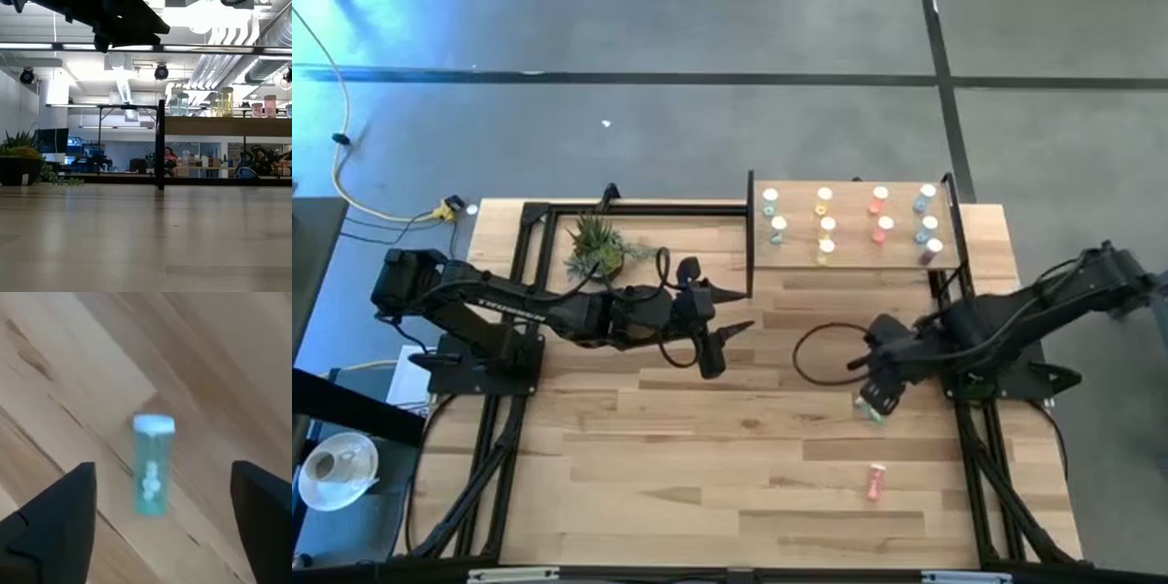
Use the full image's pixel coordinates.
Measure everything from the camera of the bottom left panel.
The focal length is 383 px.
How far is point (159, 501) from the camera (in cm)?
27.5
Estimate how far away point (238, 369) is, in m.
0.259
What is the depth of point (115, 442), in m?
0.273
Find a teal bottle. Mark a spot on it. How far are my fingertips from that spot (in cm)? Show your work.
Where the fingertips would meet: pixel (170, 476), depth ≈ 10.9 cm
Teal bottle: pixel (151, 464), depth ≈ 26.9 cm
Ahead = object depth - fingertip depth = 26.9 - 10.9 = 16.0 cm
Right of the fingertips ≈ 0.2 cm
Down from the fingertips ≈ 1.9 cm
Straight-line distance = √(ahead² + right² + down²) = √(16.0² + 0.2² + 1.9²) = 16.1 cm
